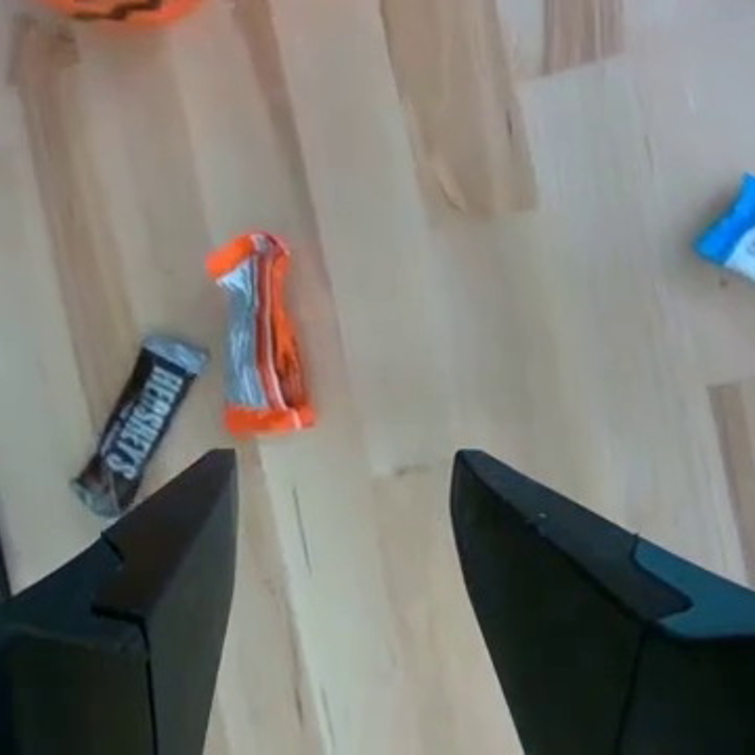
<question>Looking at the picture, what's the actual width of the brown candy at (139, 426)?
1) 0.012 m
2) 0.055 m
3) 0.026 m</question>
<answer>3</answer>
<question>Next: overall length of the brown candy at (139, 426).
1) 0.085 m
2) 0.048 m
3) 0.151 m
4) 0.027 m</question>
<answer>1</answer>
<question>Find the distance between the orange candy at (263, 363) and the camera.
1) 0.273 m
2) 0.194 m</question>
<answer>1</answer>
<question>Give me the depth of the brown candy at (139, 426).
1) 0.484 m
2) 0.182 m
3) 0.789 m
4) 0.297 m</question>
<answer>4</answer>
